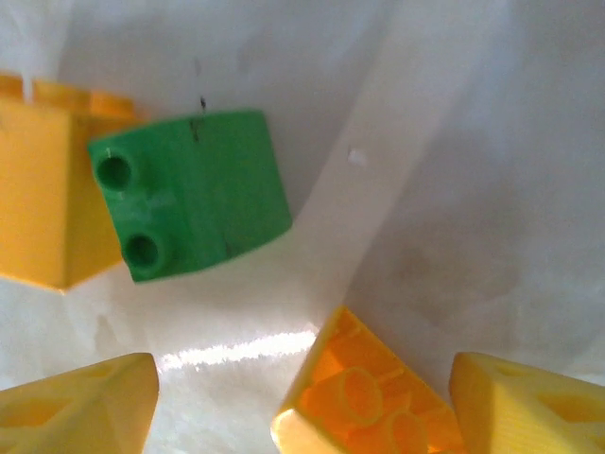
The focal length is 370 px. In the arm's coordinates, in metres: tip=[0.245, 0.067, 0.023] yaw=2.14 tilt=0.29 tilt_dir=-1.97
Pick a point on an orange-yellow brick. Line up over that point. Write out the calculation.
Orange-yellow brick: pixel (364, 407)
Spot straight below the gripper: (305, 371)
Error right in the image ≈ 0.015 m
Error up in the image ≈ 0.002 m
Image right, in the arm's axes = (cos(yaw), sin(yaw)) = (cos(2.14), sin(2.14)) = (-0.539, 0.842)
Image up, in the arm's axes = (-sin(yaw), cos(yaw)) = (-0.842, -0.539)
Move = error right · image right + error up · image up = 0.015 · (-0.539, 0.842) + 0.002 · (-0.842, -0.539) = (-0.010, 0.012) m
Target = tip + move = (0.245, 0.067) + (-0.010, 0.012) = (0.235, 0.079) m
Length of the move = √((-0.010)² + 0.012²) = 0.016 m
Lined up before the move (within 0.02 m)? 0.016 < 0.02, so yes
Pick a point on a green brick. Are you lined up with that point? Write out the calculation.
Green brick: pixel (195, 194)
Spot straight below the gripper: (305, 371)
Error right in the image ≈ -0.021 m
Error up in the image ≈ 0.045 m
Image right, in the arm's axes = (cos(yaw), sin(yaw)) = (cos(2.14), sin(2.14)) = (-0.539, 0.842)
Image up, in the arm's axes = (-sin(yaw), cos(yaw)) = (-0.842, -0.539)
Move = error right · image right + error up · image up = -0.021 · (-0.539, 0.842) + 0.045 · (-0.842, -0.539) = (-0.027, -0.042) m
Target = tip + move = (0.245, 0.067) + (-0.027, -0.042) = (0.218, 0.025) m
Length of the move = √((-0.027)² + (-0.042)²) = 0.050 m
Lined up (within 0.02 m)? 0.050 ≥ 0.02, so no
